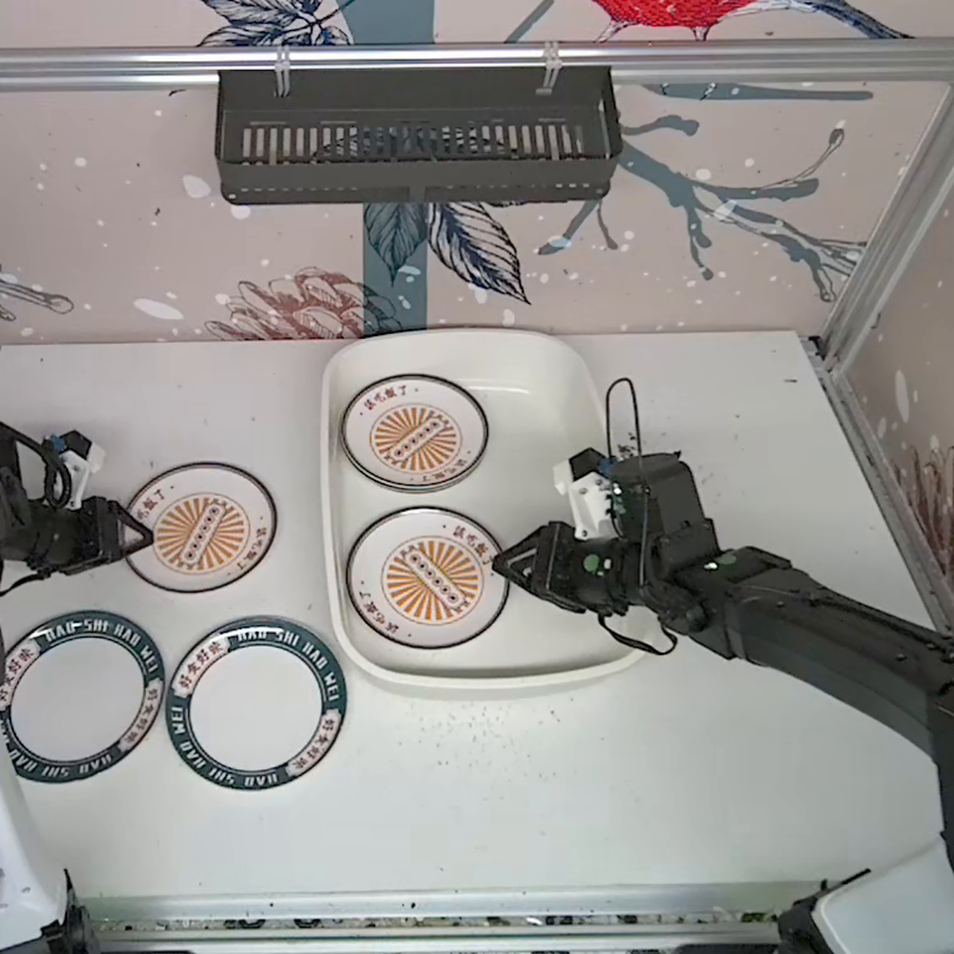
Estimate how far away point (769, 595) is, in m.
0.62
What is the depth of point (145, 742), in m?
0.88
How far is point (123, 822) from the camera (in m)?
0.86
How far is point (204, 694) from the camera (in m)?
0.92
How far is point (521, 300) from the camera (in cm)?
123.4
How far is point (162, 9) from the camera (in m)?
0.93
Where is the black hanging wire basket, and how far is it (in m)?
(280, 137), 0.956 m
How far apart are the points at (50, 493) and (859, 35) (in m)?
0.96
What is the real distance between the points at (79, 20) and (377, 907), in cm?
91.1
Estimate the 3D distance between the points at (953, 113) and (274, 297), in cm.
81.2
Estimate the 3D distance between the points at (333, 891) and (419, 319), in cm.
72.0
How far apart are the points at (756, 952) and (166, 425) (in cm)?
82.8
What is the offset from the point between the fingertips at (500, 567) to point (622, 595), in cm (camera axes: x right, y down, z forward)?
8.3, 0.5, -12.9
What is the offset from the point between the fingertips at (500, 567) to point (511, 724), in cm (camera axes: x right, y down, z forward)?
1.3, 15.9, 1.0
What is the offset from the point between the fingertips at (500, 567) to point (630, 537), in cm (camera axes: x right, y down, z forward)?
8.3, -4.8, -15.6
